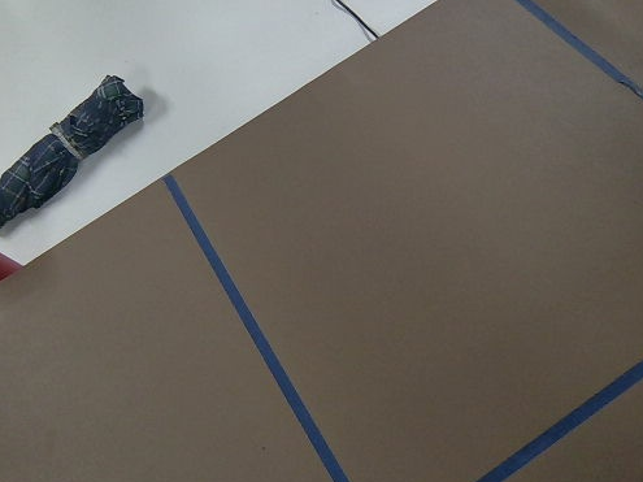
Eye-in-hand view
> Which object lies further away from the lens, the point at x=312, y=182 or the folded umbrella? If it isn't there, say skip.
The folded umbrella
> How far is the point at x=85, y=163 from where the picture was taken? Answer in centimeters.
About 78.6 centimetres
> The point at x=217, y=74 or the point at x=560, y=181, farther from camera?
The point at x=217, y=74
